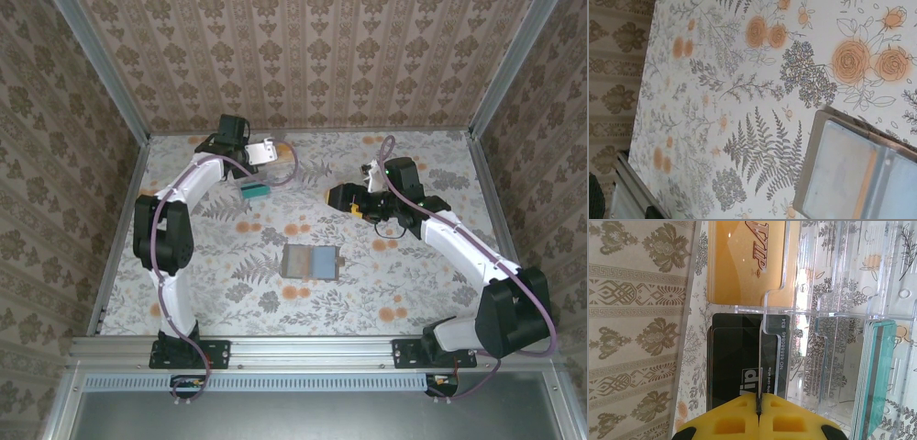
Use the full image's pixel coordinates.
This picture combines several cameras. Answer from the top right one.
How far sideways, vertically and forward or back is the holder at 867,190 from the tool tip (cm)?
8.4 right, 13.6 down and 12.8 forward
